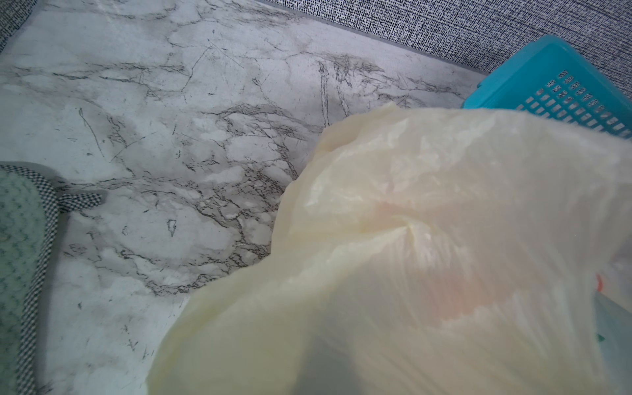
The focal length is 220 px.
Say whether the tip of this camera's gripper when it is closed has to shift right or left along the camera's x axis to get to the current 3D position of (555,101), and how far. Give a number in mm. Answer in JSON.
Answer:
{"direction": "right", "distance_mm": 339}

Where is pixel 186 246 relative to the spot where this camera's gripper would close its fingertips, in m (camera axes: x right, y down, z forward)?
(-0.128, -0.010, 0.112)

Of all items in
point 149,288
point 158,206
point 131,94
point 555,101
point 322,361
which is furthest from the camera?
point 555,101

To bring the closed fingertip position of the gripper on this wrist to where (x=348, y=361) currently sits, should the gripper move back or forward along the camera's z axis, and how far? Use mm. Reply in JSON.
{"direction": "back", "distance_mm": 27}

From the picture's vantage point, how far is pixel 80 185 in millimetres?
203

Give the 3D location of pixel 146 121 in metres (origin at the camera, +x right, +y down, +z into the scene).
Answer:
(-0.188, -0.079, 0.235)

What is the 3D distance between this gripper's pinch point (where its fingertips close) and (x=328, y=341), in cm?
9.0

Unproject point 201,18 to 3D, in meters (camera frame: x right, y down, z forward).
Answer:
(-0.163, -0.228, 0.295)

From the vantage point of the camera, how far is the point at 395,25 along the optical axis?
382 millimetres

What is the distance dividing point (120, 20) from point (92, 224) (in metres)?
0.238

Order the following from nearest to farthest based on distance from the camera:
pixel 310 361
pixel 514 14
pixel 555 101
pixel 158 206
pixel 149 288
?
pixel 310 361 → pixel 149 288 → pixel 158 206 → pixel 555 101 → pixel 514 14

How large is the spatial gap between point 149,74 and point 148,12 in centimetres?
9.6

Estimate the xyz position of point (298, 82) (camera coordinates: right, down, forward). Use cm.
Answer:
(-3.3, -15.1, 29.9)

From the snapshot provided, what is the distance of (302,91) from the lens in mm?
296

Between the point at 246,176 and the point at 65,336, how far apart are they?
0.182 meters

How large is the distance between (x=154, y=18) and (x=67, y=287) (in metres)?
0.299

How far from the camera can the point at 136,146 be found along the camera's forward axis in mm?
225

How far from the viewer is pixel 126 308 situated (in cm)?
18.3

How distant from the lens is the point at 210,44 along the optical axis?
28.5 centimetres

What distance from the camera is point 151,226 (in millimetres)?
205

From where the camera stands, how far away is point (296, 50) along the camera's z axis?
316 millimetres

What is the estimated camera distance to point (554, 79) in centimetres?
30.7

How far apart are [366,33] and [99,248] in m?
0.450

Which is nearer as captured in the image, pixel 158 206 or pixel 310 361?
pixel 310 361

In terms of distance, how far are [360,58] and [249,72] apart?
17.2cm

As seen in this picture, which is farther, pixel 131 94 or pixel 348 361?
pixel 131 94

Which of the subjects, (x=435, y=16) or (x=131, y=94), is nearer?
(x=131, y=94)
